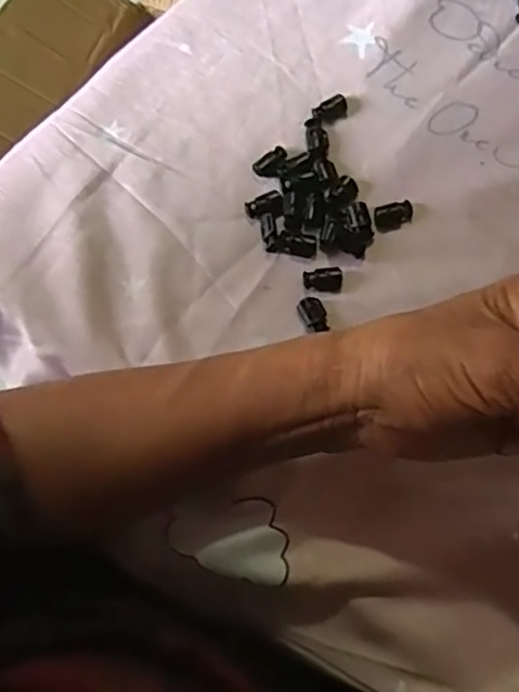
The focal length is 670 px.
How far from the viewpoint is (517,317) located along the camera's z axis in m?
0.25

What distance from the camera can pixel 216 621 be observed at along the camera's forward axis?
1.132 ft

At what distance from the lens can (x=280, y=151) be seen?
37.9cm

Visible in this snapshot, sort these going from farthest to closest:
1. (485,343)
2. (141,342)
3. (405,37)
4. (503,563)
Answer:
(405,37) → (141,342) → (503,563) → (485,343)

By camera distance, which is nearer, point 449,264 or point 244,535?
point 244,535

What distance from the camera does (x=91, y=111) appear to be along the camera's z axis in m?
0.40

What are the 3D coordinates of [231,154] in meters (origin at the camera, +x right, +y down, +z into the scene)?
(-0.016, -0.112, 0.384)

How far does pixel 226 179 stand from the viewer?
37.9cm

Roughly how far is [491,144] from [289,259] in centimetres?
14.0

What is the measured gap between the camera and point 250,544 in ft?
1.06

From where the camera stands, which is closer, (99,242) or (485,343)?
(485,343)

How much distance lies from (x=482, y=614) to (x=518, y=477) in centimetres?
6.4

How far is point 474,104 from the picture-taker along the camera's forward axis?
38.4 centimetres

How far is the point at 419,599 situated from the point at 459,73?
0.977 feet

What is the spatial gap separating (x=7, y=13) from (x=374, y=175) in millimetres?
547

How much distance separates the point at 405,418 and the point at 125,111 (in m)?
0.26

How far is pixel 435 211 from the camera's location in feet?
1.20

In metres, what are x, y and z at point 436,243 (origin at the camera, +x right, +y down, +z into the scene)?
(0.098, -0.057, 0.363)

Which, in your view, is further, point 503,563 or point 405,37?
point 405,37

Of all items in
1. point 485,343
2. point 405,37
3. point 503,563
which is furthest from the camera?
point 405,37

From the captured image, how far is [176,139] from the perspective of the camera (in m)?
0.39

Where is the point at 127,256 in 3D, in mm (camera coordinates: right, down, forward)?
(-71, -49, 367)
